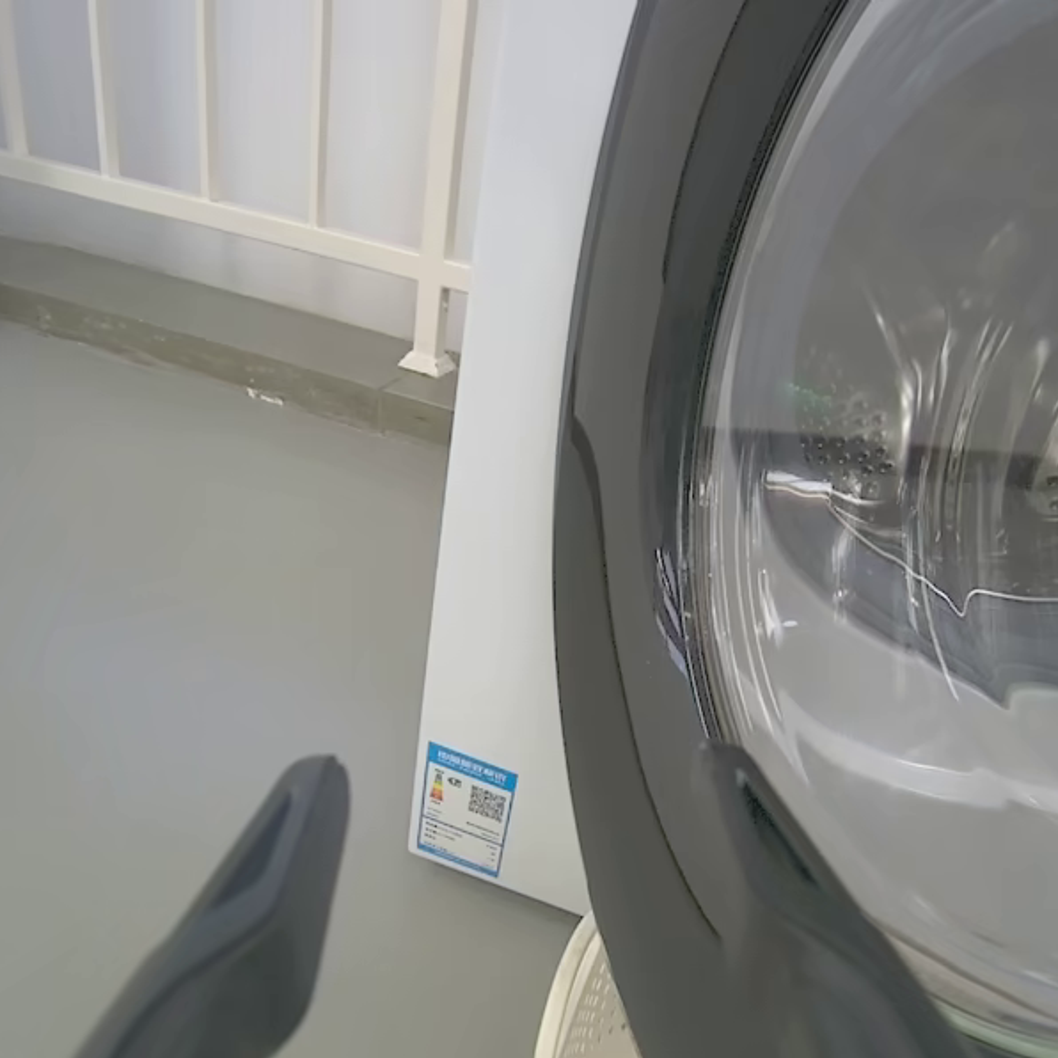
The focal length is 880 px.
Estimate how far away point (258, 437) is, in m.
1.123
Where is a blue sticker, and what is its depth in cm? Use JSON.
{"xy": [469, 808], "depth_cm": 57.8}
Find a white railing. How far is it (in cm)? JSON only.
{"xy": [155, 196], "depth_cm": 119.2}
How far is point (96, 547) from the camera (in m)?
0.880
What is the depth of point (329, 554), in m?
0.940
